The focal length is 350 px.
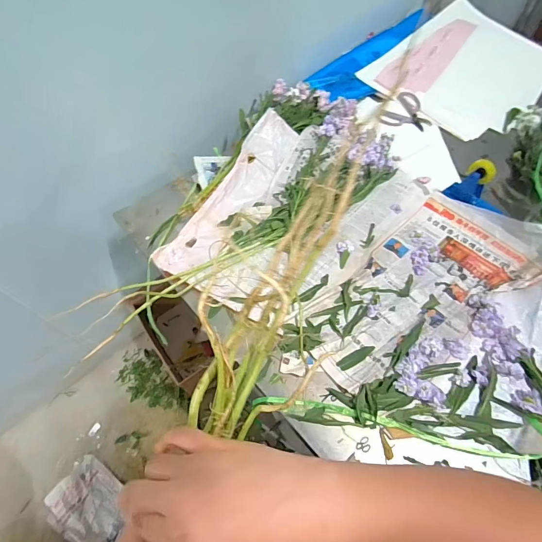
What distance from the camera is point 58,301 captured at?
1185 millimetres

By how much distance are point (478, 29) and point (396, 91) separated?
43.8 centimetres

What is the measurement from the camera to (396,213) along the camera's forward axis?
0.882 m

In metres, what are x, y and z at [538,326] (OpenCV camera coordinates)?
(0.539, 0.111, 0.700)

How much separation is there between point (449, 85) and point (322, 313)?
915mm

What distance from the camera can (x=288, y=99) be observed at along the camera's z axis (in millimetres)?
1060

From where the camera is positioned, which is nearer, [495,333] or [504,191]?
[495,333]

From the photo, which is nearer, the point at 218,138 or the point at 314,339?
the point at 314,339

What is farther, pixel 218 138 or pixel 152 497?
pixel 218 138

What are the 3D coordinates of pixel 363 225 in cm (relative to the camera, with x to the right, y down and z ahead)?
(22.7, -11.3, 85.8)

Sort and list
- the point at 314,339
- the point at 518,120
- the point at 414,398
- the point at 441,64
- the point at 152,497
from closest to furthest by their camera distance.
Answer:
the point at 152,497 → the point at 414,398 → the point at 314,339 → the point at 518,120 → the point at 441,64

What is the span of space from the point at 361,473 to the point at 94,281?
1.142 metres

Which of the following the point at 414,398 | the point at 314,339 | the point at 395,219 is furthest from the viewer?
the point at 395,219

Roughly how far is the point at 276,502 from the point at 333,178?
0.821 meters

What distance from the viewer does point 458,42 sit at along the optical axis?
1.204 meters

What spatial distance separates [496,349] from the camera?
67.0 centimetres

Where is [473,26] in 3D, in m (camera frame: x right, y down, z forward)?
(0.725, -0.875, 1.242)

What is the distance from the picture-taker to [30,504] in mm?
1223

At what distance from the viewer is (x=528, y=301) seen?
727 millimetres

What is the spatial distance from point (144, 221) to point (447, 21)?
4.228ft

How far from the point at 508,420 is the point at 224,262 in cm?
61.7

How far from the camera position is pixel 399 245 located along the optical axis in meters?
0.829

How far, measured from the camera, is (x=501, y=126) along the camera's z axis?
1.033 meters
